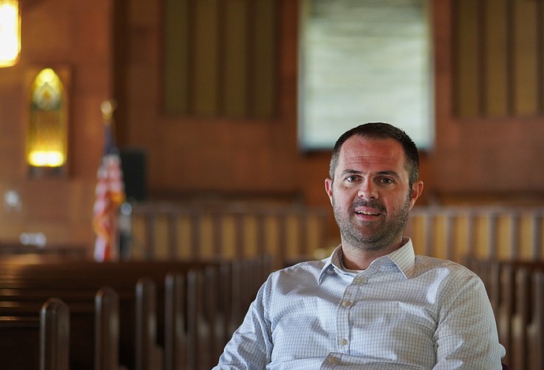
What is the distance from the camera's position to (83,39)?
12501mm

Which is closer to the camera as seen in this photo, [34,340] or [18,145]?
[34,340]

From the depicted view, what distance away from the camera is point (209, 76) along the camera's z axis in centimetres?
1369

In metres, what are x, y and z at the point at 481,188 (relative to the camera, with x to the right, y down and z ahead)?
(2.83, 0.06, 13.25)

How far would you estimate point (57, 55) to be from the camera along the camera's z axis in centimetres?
1250

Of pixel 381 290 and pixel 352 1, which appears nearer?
pixel 381 290

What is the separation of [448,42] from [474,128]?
124cm

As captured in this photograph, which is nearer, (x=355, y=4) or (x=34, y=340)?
(x=34, y=340)

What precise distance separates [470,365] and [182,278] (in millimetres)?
3116

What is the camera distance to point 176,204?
37.1 feet

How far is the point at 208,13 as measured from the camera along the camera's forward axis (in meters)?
13.6

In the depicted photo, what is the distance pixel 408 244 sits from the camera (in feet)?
7.98

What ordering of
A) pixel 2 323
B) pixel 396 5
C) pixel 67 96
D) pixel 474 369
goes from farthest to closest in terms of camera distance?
1. pixel 396 5
2. pixel 67 96
3. pixel 2 323
4. pixel 474 369

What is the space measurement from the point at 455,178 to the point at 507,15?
2320 mm

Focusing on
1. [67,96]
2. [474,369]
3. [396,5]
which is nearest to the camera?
[474,369]

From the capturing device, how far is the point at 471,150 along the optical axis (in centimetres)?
1333

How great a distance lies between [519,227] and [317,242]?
2.28 metres

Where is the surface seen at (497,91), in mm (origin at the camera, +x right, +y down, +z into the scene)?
(3063, -1272, 13259)

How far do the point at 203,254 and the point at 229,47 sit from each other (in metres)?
3.81

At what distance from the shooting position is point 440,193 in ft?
44.1

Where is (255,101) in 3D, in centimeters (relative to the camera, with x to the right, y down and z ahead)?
(-22, -116, 1383)

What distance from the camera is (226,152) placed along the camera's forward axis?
13657 millimetres

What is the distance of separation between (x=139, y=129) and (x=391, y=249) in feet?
36.2
